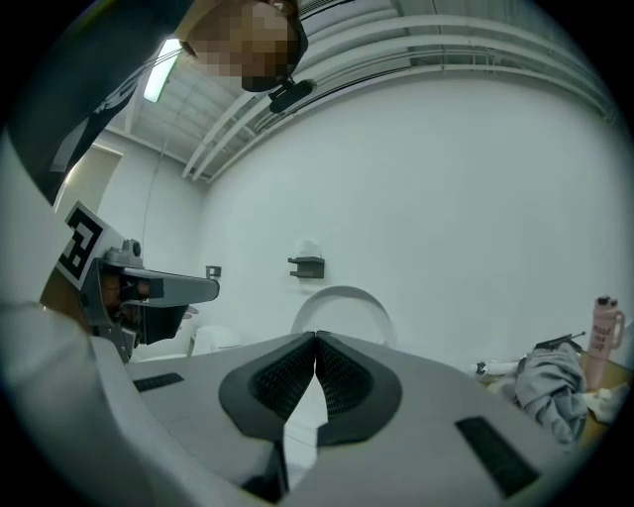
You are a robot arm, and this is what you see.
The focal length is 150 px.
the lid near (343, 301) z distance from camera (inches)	19.1
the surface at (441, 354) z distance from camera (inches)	16.3
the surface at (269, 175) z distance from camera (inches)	47.2
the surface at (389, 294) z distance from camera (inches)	22.5
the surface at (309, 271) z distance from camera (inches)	29.2
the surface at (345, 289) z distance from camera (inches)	18.8
